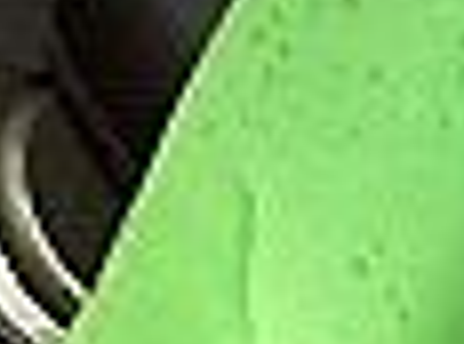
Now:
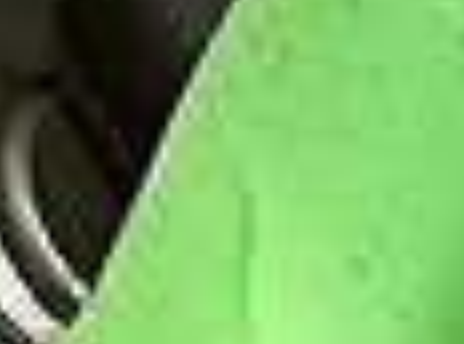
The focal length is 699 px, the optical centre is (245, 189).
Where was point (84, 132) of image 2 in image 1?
[81, 132]
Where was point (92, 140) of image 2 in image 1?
[89, 140]
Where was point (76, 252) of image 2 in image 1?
[74, 252]
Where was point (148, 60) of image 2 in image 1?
[146, 59]
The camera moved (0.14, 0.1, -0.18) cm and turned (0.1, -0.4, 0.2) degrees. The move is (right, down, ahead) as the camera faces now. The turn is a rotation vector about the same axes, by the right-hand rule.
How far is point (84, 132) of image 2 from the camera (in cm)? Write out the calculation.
In image 1: (81, 132)
Lens distortion: small
Without the rotation = (81, 132) rotated by (-0.1, 0.4, -0.2) degrees = (86, 134)
Shift in x = 86 − 84 = 2 px, too small to triangulate
Depth ≈ 27.6 cm
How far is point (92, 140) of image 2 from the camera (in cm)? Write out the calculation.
In image 1: (89, 140)
Lens distortion: small
Without the rotation = (89, 140) rotated by (-0.1, 0.4, -0.2) degrees = (94, 142)
Shift in x = 94 − 92 = 2 px, too small to triangulate
Depth ≈ 27.6 cm
